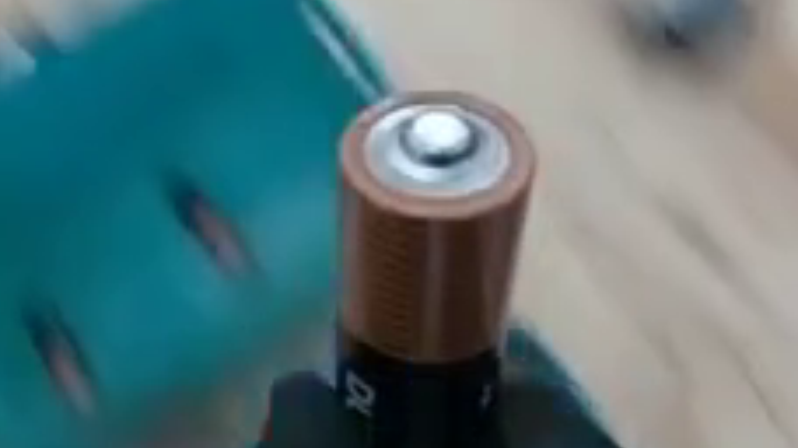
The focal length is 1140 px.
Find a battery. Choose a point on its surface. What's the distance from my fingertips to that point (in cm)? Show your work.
Where the fingertips would meet: at (366, 438), depth ~ 10.9 cm
Battery: at (435, 155), depth ~ 8.7 cm
Ahead = object depth - fingertip depth = 8.7 - 10.9 = -2.2 cm
Right of the fingertips ~ 0.3 cm
Down from the fingertips ~ -2.5 cm
Distance = sqrt(ahead**2 + right**2 + down**2) = sqrt((-2.2)**2 + 0.3**2 + (-2.5)**2) = 3.3 cm
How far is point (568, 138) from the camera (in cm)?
42.9
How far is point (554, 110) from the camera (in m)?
0.44
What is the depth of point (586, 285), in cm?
39.2
